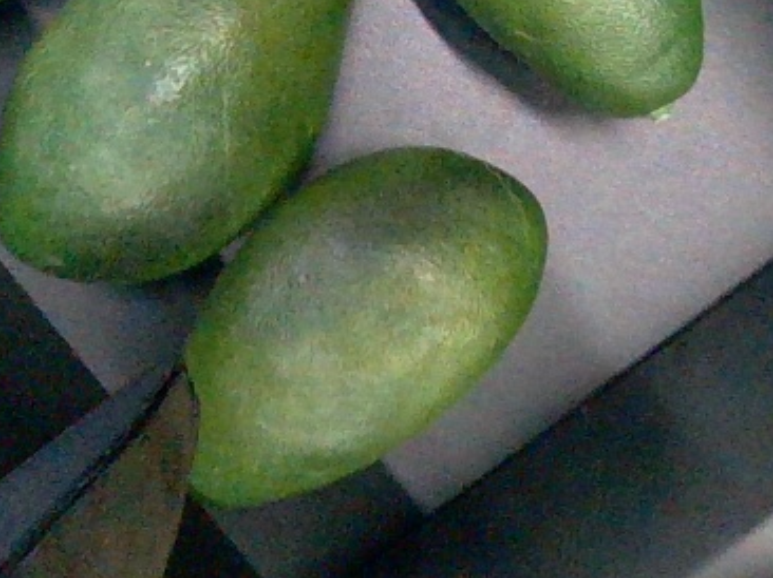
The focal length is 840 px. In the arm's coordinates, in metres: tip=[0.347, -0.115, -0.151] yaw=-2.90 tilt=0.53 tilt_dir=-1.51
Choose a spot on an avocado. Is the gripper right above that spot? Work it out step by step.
Avocado: pixel (167, 104)
Spot straight below the gripper: (466, 305)
Error right in the picture ≈ -0.054 m
Error up in the picture ≈ 0.037 m
Picture right, in the arm's axes = (cos(yaw), sin(yaw)) = (cos(-2.90), sin(-2.90)) = (-0.971, -0.239)
Picture up, in the arm's axes = (-sin(yaw), cos(yaw)) = (0.239, -0.971)
Move = error right * picture right + error up * picture up = -0.054 * (-0.971, -0.239) + 0.037 * (0.239, -0.971) = (0.061, -0.023) m
Target = tip + move = (0.347, -0.115) + (0.061, -0.023) = (0.408, -0.138) m
Distance to move = sqrt(0.061^2 + (-0.023)^2) = 0.065 m
Lined up (within 0.02 m)? 0.065 >= 0.02, so no
